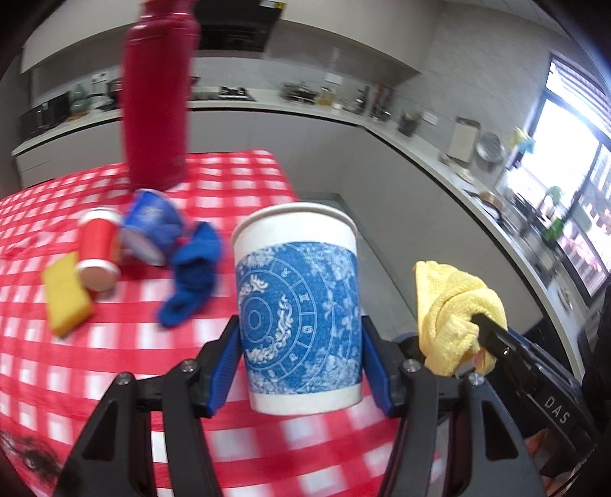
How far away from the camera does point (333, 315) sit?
3.36 inches

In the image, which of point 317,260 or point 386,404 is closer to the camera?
point 386,404

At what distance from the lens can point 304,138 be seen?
5.244ft

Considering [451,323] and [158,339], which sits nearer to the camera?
[451,323]

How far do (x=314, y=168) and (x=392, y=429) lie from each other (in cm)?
190.4

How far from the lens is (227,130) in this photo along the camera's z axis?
1.37 meters

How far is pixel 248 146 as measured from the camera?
4.963 feet

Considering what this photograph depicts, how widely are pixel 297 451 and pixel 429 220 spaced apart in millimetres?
1357

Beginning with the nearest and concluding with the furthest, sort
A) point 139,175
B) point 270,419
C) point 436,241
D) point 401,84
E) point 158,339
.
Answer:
point 270,419, point 158,339, point 139,175, point 436,241, point 401,84

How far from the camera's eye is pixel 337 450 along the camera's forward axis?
0.16m

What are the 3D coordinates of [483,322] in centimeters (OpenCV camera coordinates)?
(12.2, 4.1, 11.4)

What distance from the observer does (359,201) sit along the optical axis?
1.82 m

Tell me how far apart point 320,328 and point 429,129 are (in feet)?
7.25

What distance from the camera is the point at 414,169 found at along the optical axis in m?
1.24

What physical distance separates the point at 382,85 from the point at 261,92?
118.8 centimetres

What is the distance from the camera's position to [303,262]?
0.09m

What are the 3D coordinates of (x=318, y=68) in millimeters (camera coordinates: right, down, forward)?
(182, -1740, 1581)
